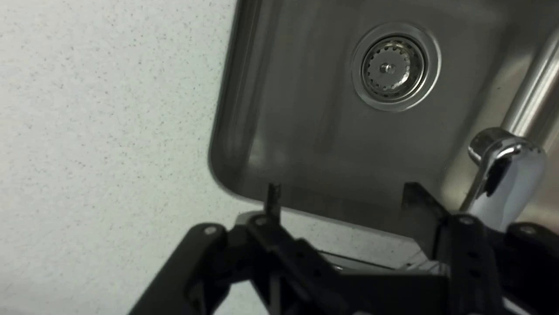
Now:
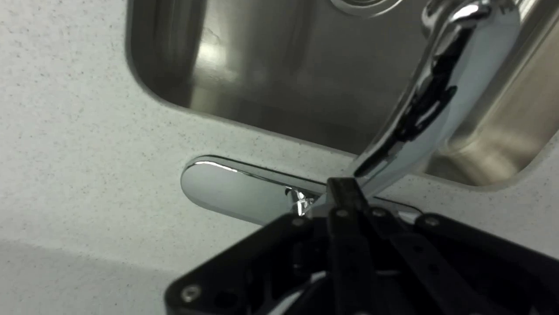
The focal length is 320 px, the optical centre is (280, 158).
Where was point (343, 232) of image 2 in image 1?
on the gripper
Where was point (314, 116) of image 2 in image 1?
[355, 197]
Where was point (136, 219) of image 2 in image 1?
hidden
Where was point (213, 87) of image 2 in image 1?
[264, 175]
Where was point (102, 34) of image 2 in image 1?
[191, 144]
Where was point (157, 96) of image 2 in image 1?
[229, 190]
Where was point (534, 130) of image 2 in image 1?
out of view
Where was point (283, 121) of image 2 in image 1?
[331, 205]
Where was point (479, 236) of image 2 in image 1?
on the gripper
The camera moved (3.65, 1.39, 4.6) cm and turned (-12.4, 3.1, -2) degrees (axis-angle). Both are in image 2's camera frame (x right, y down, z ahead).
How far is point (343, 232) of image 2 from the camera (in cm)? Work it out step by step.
In image 1: it moves with the camera, so can't triangulate
Estimated depth ~ 10.9 cm
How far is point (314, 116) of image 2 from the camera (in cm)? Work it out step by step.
In image 1: (355, 197)
Lens distortion: small
Corrected for the turn = (355, 197) rotated by (12.4, -3.1, 2) degrees = (336, 130)
Parallax in x = 336 - 314 = 22 px
Pixels from centre = 336 - 280 = 56 px
Depth = (focal length * move right - pixels from centre * move ahead) / parallax = (320 * 3.65 - 56 * 4.6) / 22 = (1168 - 257.6) / 22 = 910.4 / 22 = 41.4 cm
